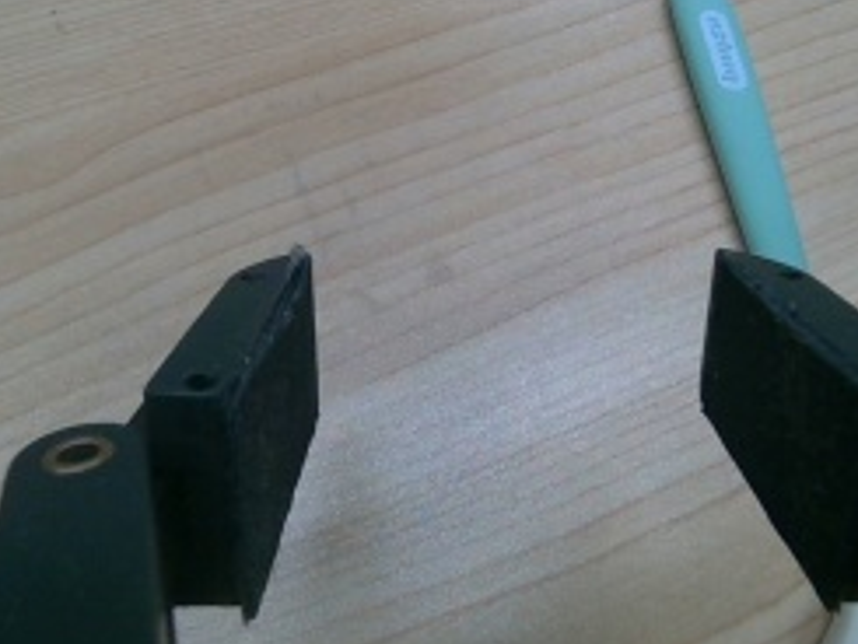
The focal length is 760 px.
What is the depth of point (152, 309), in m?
0.154
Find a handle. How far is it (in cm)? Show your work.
Position in the image: (709, 33)
Edge pixels: (710, 124), (764, 108)
Span in the image = sqrt((764 - 710)^2 + (124 - 108)^2) = 56 px
Actual span ≈ 1.3 cm
Depth = focal length * actual span / span in the image = 760 * 1.3 / 56 = 17.6 cm
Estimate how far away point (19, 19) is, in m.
0.189
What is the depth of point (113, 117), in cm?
17.5
